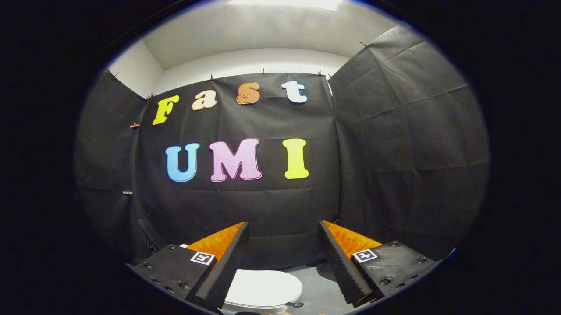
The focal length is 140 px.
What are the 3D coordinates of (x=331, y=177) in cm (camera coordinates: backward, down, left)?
(-96.9, 11.7, -33.2)

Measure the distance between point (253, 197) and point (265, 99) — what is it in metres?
0.85

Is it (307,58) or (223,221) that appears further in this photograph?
(307,58)

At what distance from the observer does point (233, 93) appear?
1046mm

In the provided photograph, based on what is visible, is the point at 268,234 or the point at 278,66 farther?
the point at 278,66

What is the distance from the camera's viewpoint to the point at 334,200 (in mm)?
955

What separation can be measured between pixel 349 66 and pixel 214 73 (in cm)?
132.3

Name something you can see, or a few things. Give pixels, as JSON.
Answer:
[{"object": "smooth white oval toilet lid", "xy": [262, 288]}]

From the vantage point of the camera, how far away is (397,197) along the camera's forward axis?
53.2cm

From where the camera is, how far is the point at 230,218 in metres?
0.86

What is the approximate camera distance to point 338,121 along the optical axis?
3.304 ft

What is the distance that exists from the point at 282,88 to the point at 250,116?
0.41 meters

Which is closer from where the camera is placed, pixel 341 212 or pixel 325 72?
pixel 341 212

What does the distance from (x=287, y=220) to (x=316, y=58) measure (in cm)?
185.8

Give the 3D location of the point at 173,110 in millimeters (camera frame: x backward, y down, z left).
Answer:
(-973, -574, 1056)

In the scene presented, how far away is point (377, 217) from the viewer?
0.65 m

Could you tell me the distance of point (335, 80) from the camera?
97.2cm

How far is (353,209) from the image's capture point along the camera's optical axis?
85.6 cm
